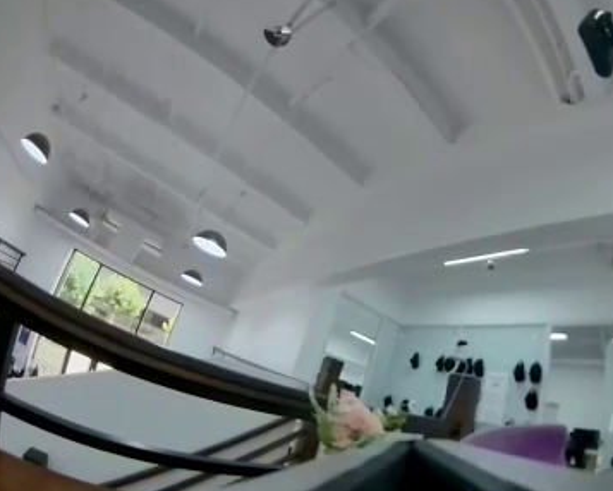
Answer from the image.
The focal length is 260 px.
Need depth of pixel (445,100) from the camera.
From the viewpoint of this photo, pixel (445,100) is 9.0 feet away.
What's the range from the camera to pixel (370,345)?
The scene depth at pixel (370,345) is 14.1 feet.
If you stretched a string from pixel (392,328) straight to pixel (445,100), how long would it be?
The distance of pixel (392,328) from pixel (445,100) is about 12.3 feet.
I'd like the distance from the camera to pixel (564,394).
Pixel (564,394) appears at a camera distance of 7.0 feet.
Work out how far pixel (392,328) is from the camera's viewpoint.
The distance from the camera to pixel (392,328) is 14.6 feet.
